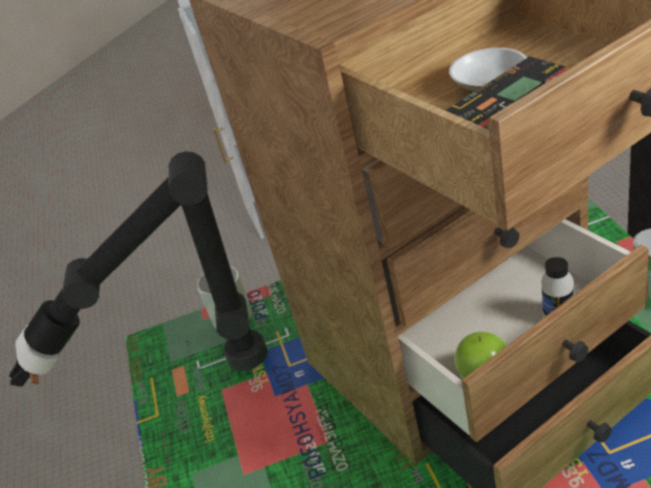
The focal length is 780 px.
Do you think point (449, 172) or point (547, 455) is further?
point (547, 455)

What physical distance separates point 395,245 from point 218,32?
0.325 m

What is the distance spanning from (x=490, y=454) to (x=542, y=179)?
0.562m

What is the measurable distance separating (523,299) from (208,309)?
0.578 metres

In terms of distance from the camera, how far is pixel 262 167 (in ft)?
3.391

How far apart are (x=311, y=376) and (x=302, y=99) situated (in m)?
0.623

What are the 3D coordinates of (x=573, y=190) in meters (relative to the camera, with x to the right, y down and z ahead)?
(0.335, -0.073, 1.056)

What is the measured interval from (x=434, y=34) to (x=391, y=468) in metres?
0.620

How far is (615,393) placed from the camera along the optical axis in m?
1.061

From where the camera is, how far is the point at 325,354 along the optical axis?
1.238 meters

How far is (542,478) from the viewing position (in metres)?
1.040

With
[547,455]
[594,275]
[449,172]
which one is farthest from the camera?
[594,275]

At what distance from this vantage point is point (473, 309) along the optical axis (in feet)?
3.782

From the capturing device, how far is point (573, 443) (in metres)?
1.052

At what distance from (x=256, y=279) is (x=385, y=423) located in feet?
5.606

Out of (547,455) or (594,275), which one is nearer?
(547,455)

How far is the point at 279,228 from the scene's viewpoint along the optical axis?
3.620 ft

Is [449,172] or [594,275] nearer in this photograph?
[449,172]

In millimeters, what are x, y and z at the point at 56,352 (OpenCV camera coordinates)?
(-441, 179, 1280)

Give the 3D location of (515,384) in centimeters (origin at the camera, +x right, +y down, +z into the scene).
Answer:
(23.7, 17.6, 97.3)

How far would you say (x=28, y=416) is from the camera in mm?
2535

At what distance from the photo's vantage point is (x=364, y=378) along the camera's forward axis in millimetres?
1133

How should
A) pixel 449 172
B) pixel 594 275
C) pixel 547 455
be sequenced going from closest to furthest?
pixel 449 172 → pixel 547 455 → pixel 594 275
